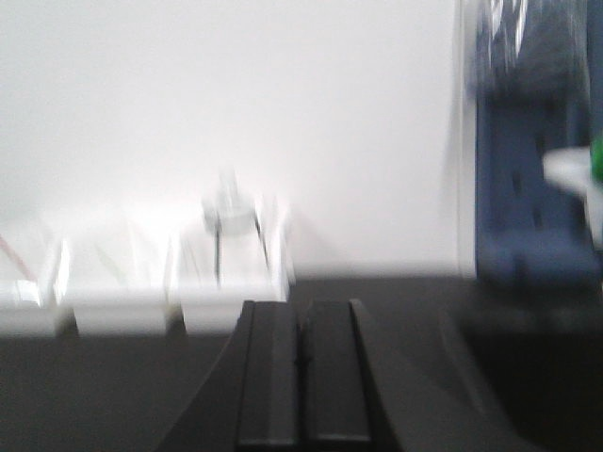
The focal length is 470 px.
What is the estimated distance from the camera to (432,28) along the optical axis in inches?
29.45

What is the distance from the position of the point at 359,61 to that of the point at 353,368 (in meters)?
0.735

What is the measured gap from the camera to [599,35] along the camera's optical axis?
25.60 inches

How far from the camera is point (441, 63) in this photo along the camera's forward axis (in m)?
0.757

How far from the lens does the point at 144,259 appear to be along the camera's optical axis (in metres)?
0.837

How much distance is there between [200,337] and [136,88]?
0.446 metres

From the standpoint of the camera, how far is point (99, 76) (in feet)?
2.624

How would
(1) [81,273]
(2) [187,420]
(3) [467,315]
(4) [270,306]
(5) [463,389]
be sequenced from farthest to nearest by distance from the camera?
(1) [81,273], (3) [467,315], (5) [463,389], (4) [270,306], (2) [187,420]

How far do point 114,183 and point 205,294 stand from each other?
1.138 feet

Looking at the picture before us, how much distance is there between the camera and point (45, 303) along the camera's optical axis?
25.42 inches

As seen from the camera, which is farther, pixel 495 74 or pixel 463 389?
pixel 495 74

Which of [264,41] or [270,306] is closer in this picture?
[270,306]

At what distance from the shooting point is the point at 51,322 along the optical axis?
664mm

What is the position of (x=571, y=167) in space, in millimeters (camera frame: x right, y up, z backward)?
(322, 53, -558)

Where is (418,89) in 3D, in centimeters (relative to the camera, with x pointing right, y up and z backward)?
(19.4, 20.0, -76.7)

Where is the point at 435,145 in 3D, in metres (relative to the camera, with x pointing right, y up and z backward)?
(0.226, 0.111, -0.781)

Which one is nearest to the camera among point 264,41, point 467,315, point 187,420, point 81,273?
point 187,420

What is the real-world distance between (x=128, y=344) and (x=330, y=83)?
0.501 m

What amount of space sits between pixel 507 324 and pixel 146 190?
0.617 m

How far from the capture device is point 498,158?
0.744 metres

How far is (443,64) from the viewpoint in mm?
757

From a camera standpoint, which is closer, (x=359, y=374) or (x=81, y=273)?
(x=359, y=374)
